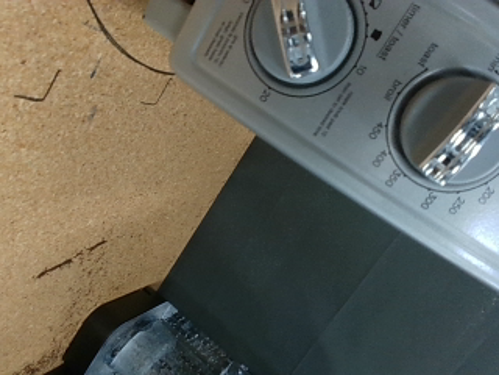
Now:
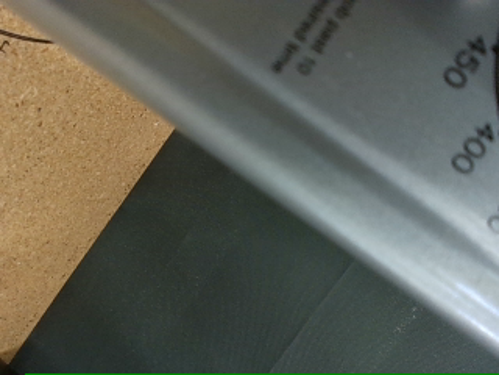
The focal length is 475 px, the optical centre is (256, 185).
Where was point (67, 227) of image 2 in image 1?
[196, 192]
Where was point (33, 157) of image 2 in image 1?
[180, 145]
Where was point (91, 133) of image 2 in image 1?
[213, 125]
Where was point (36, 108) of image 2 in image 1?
[183, 114]
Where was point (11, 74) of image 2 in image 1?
[172, 96]
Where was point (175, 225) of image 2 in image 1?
[272, 189]
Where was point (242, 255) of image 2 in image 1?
[324, 211]
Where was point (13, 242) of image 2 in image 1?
[165, 203]
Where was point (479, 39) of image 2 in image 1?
[380, 123]
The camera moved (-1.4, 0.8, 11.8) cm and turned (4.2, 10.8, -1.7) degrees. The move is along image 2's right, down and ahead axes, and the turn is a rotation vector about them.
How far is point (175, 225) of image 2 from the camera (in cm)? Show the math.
Match in image 1: (272, 189)
Lens distortion: small
Corrected for the turn = (272, 189) rotated by (-4.2, -10.8, 1.7) degrees = (181, 223)
Parallax in x = 181 - 175 = 6 px, too small to triangulate
Depth by eye ≈ 41.9 cm
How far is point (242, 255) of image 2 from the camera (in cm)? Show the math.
Match in image 1: (324, 211)
Lens distortion: small
Corrected for the turn = (324, 211) rotated by (-4.2, -10.8, 1.7) degrees = (233, 247)
Parallax in x = 233 - 242 = -9 px, too small to triangulate
Depth by eye ≈ 40.8 cm
